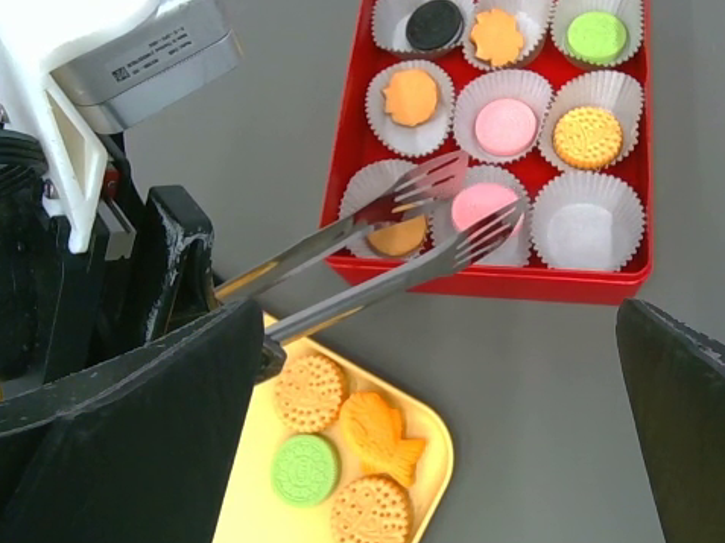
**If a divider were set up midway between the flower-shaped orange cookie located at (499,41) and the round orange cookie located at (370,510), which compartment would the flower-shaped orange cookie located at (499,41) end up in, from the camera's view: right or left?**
Right.

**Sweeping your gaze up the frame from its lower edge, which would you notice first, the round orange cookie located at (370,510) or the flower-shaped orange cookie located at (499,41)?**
The round orange cookie.

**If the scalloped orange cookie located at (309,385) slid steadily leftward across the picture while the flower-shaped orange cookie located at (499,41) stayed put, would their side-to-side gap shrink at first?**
No.

